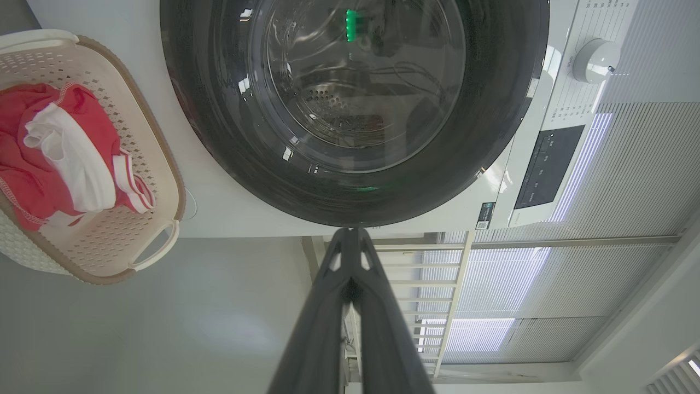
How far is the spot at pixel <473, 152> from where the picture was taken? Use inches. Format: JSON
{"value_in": 15.8}
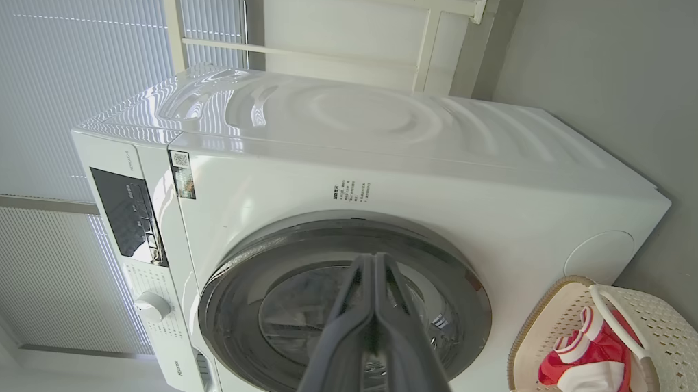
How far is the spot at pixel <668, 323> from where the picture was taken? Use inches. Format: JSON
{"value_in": 14.4}
